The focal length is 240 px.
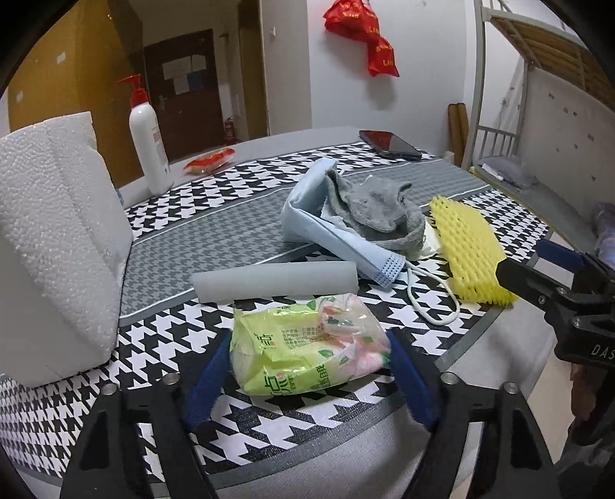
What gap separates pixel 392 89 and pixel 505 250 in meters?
1.60

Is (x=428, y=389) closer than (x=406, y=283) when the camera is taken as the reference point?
Yes

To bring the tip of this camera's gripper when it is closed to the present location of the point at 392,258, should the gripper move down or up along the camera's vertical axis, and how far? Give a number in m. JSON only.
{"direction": "up", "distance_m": 0.040}

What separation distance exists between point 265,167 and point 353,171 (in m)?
0.13

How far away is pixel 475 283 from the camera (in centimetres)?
13.3

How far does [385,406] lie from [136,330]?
0.560ft

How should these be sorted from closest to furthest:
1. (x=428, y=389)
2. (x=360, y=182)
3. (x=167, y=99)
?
1. (x=428, y=389)
2. (x=360, y=182)
3. (x=167, y=99)

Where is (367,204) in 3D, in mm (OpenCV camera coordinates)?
(43, -47, 170)

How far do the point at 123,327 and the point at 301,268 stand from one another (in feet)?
0.48

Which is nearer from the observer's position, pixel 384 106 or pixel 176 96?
pixel 384 106

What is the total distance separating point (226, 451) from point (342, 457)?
0.184 feet

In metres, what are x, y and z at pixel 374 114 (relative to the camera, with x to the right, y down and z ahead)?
(0.435, -1.012, 1.293)

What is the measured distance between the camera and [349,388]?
0.11 m

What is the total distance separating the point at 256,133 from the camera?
94.75 inches

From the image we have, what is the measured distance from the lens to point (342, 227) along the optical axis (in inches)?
6.03

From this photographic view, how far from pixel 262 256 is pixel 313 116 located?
4.256 feet

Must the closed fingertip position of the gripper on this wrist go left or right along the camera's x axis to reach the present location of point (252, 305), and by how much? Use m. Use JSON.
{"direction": "left", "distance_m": 0.037}

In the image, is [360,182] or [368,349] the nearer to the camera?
[368,349]

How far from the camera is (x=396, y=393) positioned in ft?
0.34

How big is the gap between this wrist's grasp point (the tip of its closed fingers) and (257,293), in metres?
0.04

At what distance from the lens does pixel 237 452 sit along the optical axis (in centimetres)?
8.5

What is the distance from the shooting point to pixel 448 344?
12.1cm

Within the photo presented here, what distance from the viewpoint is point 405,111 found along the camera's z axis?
1.35m

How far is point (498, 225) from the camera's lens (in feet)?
0.69

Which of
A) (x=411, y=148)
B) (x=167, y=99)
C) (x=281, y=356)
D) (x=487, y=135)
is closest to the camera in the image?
(x=281, y=356)

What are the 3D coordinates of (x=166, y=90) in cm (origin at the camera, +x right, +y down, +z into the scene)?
(-206.7, -256.3, 221.2)

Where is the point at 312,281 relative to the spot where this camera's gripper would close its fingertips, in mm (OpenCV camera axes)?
(2, -26, 15)
